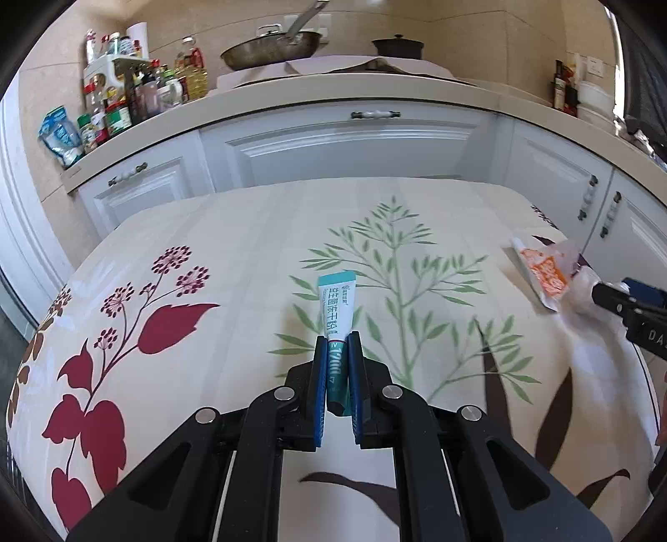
measured distance the spot at (526, 441) to the spot at (423, 389) (millimetres) = 80
measured depth of the spot at (423, 389) (millimetres) = 136
range to the spot at (419, 235) (millimetres) = 252
closer: the spot at (295, 97) or the spot at (257, 470) = spot at (257, 470)
larger camera distance the spot at (526, 441) or the spot at (132, 212) = spot at (132, 212)
